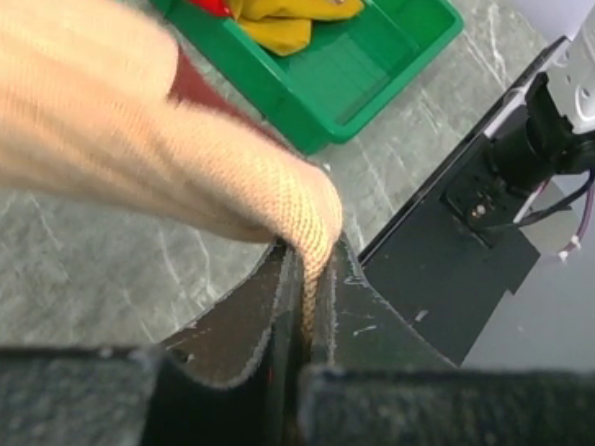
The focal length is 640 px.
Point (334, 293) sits 10.2 cm from the camera.
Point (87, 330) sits 42.6 cm from the camera.
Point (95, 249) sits 44.9 cm from the camera.
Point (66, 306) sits 42.7 cm from the camera.
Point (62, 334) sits 41.9 cm from the camera.
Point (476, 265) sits 58.2 cm from the camera.
